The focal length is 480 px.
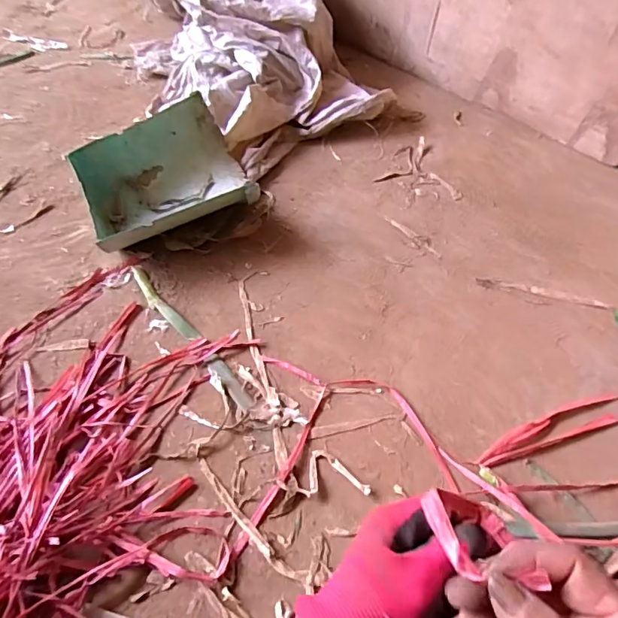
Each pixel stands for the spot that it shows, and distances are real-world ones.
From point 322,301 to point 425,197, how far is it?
1.262 ft

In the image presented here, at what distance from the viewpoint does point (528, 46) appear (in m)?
1.159

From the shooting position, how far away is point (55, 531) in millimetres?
691

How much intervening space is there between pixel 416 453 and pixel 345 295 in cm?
33.8

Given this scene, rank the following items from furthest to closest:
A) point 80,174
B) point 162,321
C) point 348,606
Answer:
point 80,174, point 162,321, point 348,606

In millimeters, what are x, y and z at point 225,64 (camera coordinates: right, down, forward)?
(-222, -654, 1272)

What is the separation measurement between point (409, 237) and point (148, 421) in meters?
0.648

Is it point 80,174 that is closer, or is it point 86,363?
point 86,363

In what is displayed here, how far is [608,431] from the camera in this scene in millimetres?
777

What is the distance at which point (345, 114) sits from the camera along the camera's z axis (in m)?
1.221

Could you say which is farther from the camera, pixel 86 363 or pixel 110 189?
pixel 110 189

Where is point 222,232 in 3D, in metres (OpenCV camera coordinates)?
(-0.195, -0.171, 1.070)

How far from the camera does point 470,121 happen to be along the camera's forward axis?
126.2cm

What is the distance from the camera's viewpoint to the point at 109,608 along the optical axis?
669mm

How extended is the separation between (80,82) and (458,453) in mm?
1472

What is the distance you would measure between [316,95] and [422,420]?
0.891 metres

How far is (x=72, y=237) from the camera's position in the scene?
1.093 meters

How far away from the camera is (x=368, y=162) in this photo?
1196 mm

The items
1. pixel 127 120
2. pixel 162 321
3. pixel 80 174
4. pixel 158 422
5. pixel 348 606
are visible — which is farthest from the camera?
pixel 127 120

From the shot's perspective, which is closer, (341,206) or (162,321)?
(162,321)

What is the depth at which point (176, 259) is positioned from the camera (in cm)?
103.9

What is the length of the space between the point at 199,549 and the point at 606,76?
1258 mm

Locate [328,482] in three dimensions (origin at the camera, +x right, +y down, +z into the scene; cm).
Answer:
(3.0, 27.3, 75.1)
